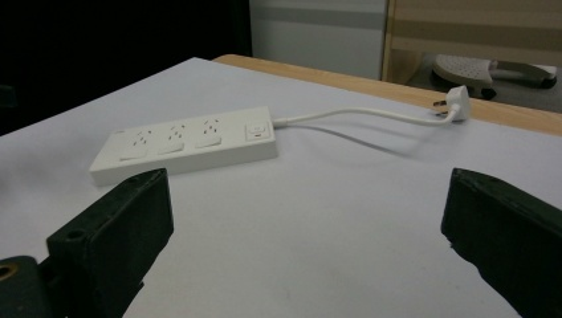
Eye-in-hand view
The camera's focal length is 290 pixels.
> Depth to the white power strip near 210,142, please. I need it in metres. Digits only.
0.33
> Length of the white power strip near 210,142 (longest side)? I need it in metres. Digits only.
0.21
